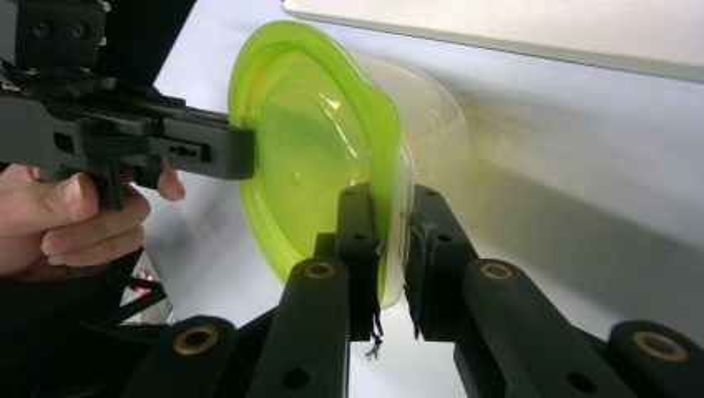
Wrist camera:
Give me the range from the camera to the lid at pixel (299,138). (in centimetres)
The camera is 13.7 centimetres from the lid at pixel (299,138).
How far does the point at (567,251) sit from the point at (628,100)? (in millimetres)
Close to 61 millimetres.
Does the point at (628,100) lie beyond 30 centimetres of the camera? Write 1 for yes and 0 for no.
0
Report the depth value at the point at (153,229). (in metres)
0.346 metres, roughly.
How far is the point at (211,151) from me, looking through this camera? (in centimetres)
The camera is 16.1 centimetres from the point at (211,151).
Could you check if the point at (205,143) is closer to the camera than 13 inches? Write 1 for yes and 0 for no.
1
